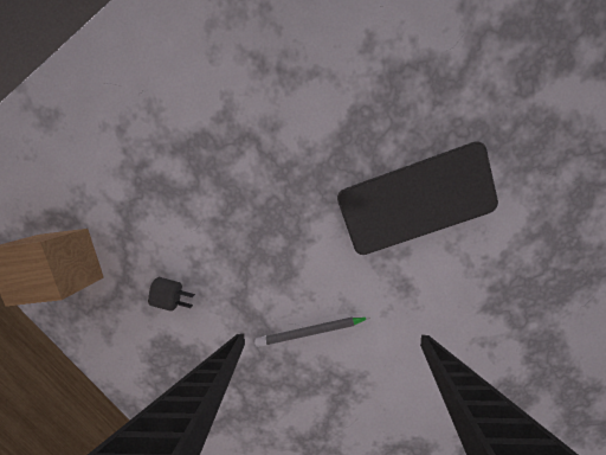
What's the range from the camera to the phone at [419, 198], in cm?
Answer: Depth: 29.2 cm.
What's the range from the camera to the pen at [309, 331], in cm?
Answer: Depth: 33.1 cm.
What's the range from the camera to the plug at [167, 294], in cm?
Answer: Depth: 32.2 cm.
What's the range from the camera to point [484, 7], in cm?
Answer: Depth: 26.3 cm.
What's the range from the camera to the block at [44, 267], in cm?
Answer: Depth: 28.8 cm.
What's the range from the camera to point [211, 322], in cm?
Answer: Depth: 34.9 cm.
